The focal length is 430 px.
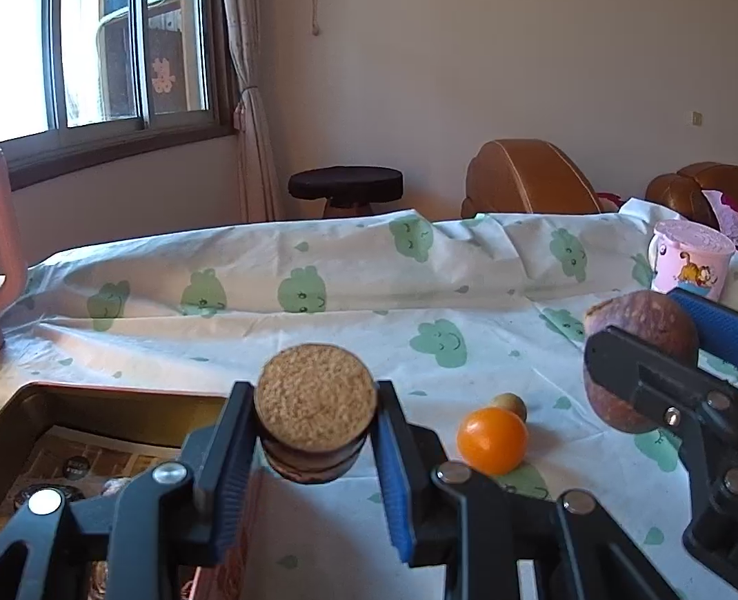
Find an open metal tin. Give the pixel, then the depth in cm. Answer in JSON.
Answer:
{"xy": [116, 394], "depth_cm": 19.8}

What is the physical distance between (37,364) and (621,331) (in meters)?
0.40

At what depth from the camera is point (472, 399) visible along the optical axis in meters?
0.27

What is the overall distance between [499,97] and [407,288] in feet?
7.41

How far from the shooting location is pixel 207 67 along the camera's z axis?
190.7 centimetres

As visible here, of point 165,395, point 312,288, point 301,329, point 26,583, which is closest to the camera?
point 26,583

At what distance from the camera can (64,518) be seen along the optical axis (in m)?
0.06

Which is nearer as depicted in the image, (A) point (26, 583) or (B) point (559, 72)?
(A) point (26, 583)

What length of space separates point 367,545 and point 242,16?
2399mm

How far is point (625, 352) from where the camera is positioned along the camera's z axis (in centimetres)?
10.5

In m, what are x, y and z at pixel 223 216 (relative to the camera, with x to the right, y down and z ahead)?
(-0.772, -0.448, 2.133)

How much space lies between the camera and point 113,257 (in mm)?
370

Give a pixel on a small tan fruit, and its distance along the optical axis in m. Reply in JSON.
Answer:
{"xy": [510, 404], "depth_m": 0.233}

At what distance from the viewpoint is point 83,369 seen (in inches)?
11.13

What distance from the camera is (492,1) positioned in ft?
6.35

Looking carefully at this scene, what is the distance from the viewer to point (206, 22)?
1797mm

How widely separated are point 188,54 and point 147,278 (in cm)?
209.6

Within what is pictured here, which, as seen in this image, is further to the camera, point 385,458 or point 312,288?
point 312,288

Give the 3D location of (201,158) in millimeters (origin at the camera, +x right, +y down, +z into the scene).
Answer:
(-813, -699, 1873)
